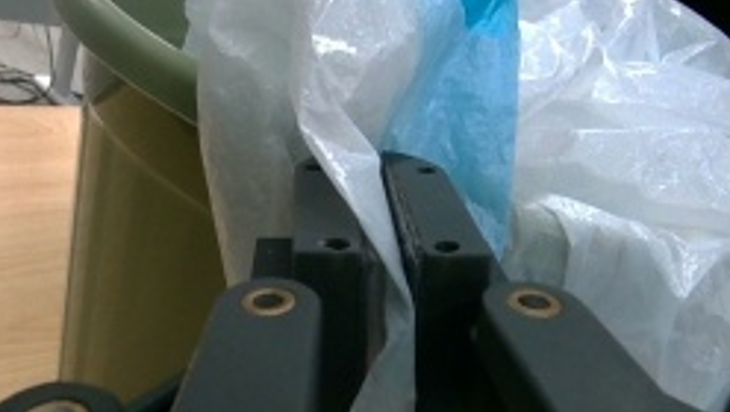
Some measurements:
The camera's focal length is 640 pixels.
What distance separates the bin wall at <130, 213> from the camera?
6.0 inches
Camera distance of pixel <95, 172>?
6.2 inches
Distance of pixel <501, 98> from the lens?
5.8 inches
